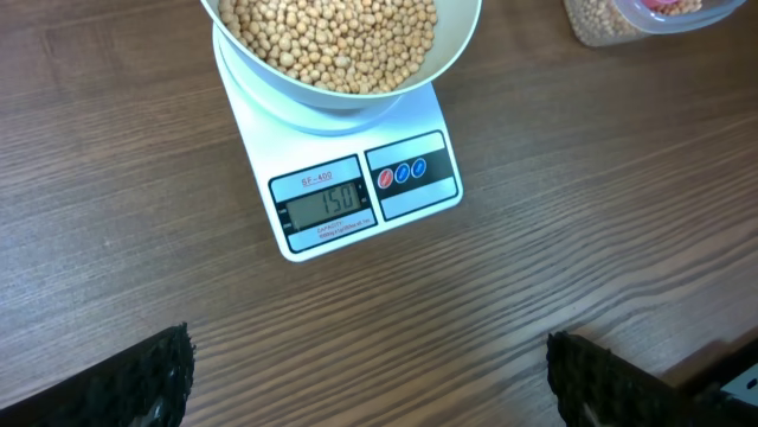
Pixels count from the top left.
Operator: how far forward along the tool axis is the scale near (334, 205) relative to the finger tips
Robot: Close to 185 mm.
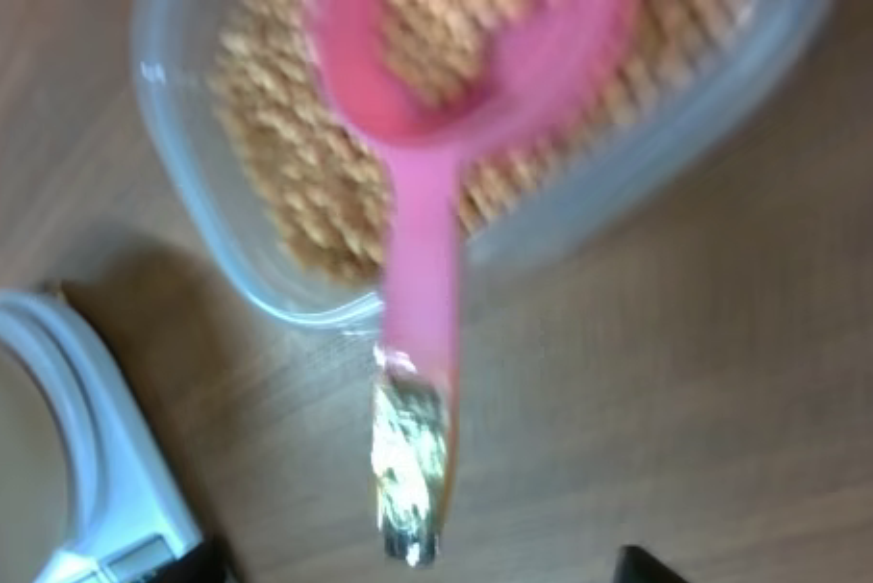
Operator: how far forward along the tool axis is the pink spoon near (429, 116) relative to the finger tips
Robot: Close to 92 mm.
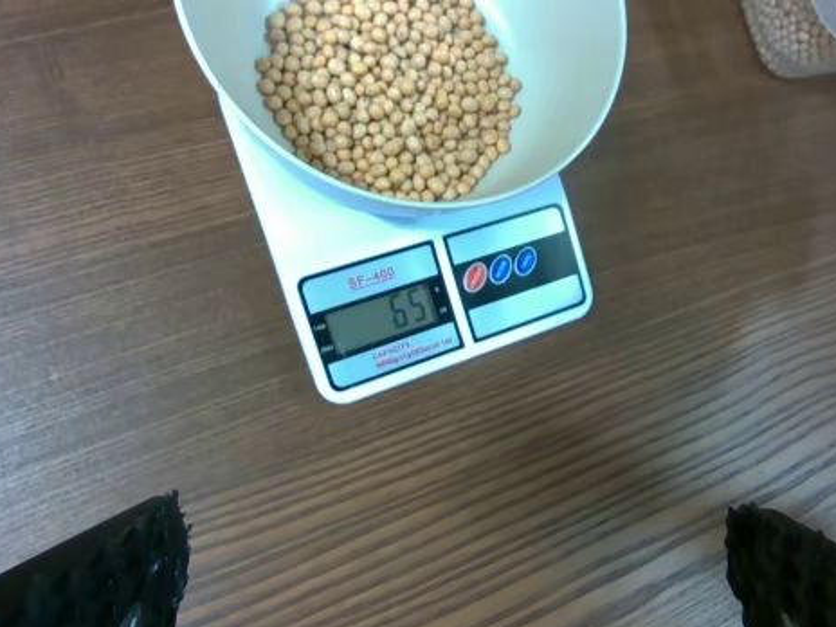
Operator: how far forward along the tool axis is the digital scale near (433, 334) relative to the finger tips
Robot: Close to 187 mm.
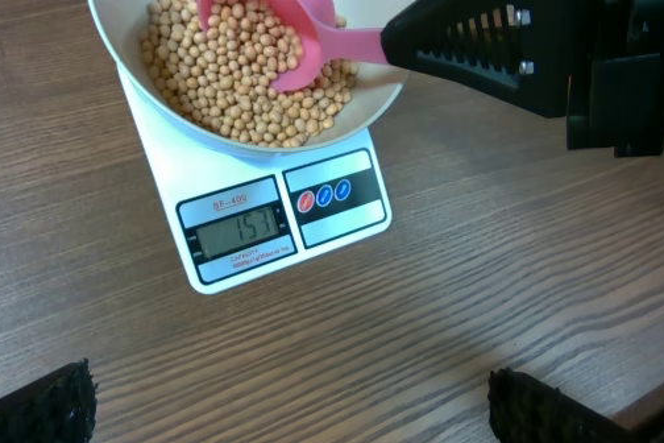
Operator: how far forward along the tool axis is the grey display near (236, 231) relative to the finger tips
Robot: Close to 186 mm.
